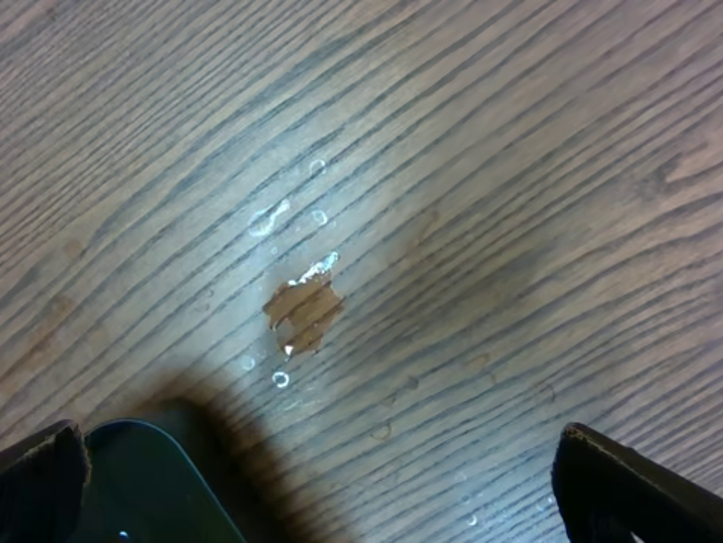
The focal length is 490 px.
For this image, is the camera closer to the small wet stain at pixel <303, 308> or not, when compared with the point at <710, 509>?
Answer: nope
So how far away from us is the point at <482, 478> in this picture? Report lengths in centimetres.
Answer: 21.7 centimetres
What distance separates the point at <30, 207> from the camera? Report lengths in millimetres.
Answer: 210 millimetres
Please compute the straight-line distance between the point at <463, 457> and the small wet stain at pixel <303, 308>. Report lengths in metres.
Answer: 0.095 metres
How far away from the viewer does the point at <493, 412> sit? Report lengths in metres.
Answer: 0.214 metres
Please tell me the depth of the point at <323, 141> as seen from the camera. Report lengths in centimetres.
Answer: 20.6 centimetres
